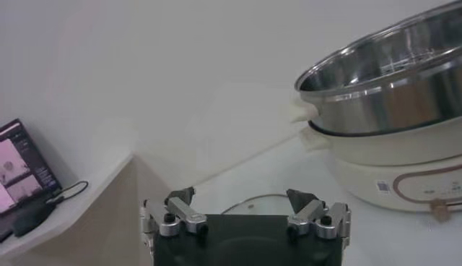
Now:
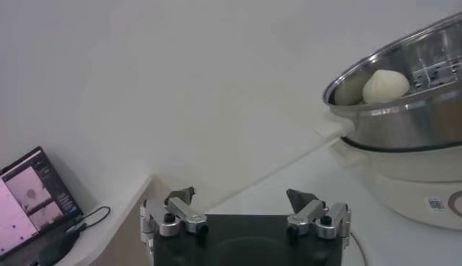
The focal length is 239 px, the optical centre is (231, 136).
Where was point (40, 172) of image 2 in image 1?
[18, 145]
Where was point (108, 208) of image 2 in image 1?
[86, 183]
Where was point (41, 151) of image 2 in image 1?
[20, 124]
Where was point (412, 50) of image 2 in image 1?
[381, 45]
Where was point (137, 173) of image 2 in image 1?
[118, 151]
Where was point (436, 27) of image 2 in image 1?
[403, 24]
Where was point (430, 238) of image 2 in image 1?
[377, 217]
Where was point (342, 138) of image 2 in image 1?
[309, 124]
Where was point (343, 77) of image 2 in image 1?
[316, 67]
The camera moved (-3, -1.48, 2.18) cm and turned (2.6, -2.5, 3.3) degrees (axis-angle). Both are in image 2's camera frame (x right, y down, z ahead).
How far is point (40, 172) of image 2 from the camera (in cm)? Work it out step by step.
Same point in image 1: (18, 145)
Lens distortion: small
With the camera's turn undone = (18, 145) rotated by (-2.6, 2.5, -3.3) degrees = (36, 167)
Parallax in y = 167 − 172 = -5 px, too small to triangulate
Depth by eye ≈ 74.1 cm
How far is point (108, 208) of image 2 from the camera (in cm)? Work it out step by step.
Same point in image 1: (86, 183)
Lens distortion: small
With the camera's turn undone = (86, 183) rotated by (-2.6, 2.5, -3.3) degrees = (102, 201)
Parallax in y = 201 − 208 = -7 px, too small to triangulate
Depth by eye ≈ 65.4 cm
